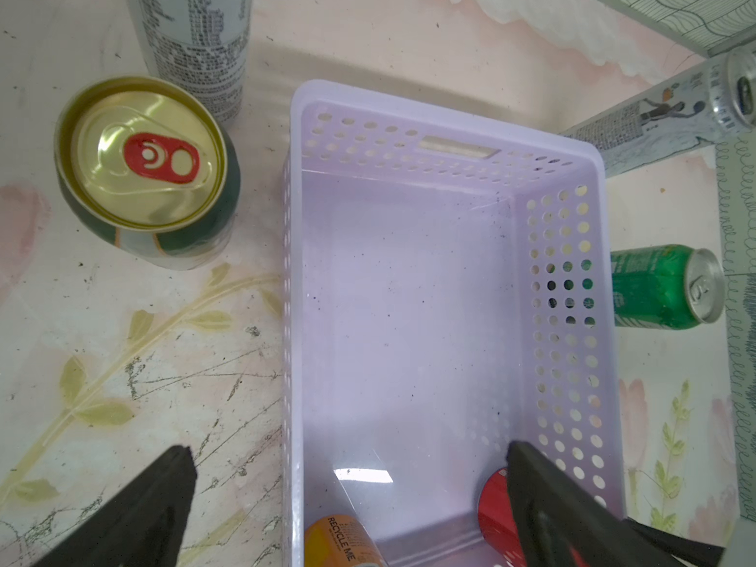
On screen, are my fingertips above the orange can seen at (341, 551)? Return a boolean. True
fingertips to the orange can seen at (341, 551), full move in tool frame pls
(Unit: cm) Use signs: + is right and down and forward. -0.5, 14.7, 4.8
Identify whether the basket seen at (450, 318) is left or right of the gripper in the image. right
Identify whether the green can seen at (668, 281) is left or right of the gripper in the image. right
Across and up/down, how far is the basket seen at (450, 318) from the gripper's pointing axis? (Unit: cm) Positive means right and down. 9.3, 7.8
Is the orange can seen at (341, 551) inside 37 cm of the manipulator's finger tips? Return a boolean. True
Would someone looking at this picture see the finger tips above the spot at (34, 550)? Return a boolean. True
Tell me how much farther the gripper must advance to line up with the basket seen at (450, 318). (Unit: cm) 18.9
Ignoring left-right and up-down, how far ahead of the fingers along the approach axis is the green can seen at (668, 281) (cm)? 15.9
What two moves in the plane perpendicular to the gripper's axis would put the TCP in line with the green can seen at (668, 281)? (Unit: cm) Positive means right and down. 24.4, 2.8
